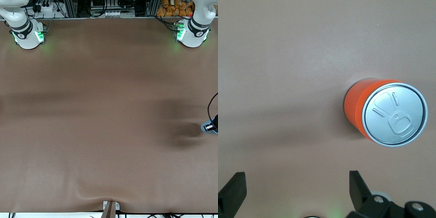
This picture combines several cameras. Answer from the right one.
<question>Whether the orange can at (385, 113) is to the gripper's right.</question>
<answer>Yes.</answer>
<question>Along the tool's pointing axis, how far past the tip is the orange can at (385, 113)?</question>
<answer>0.276 meters.</answer>
